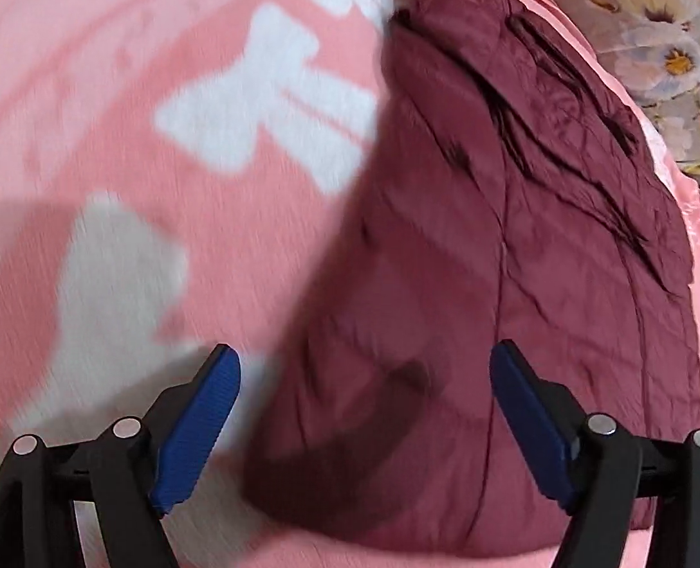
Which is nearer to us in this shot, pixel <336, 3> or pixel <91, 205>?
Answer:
Pixel <91, 205>.
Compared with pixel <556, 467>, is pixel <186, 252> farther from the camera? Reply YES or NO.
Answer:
YES.
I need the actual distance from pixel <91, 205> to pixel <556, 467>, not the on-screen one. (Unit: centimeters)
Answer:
14.6 cm.
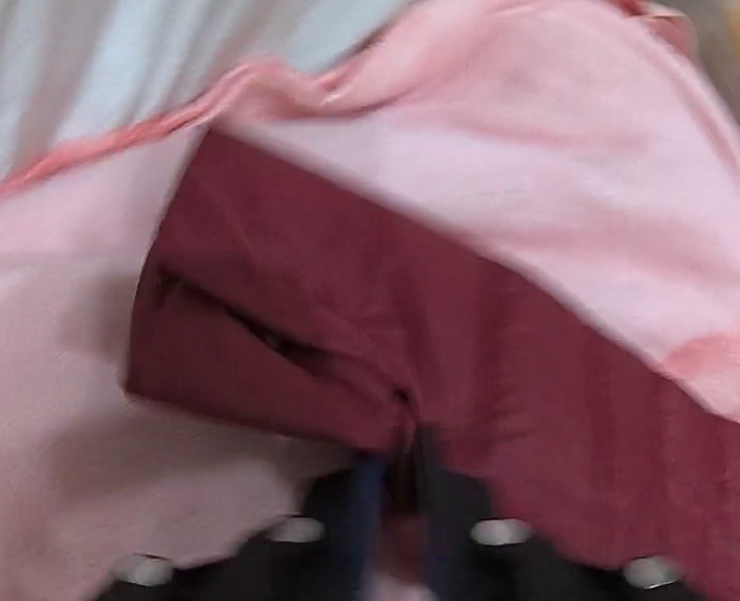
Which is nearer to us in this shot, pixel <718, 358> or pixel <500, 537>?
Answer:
Pixel <500, 537>.
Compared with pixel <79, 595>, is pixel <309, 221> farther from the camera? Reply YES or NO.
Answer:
YES.
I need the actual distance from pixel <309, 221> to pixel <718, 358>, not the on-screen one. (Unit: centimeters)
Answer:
26.1 cm.
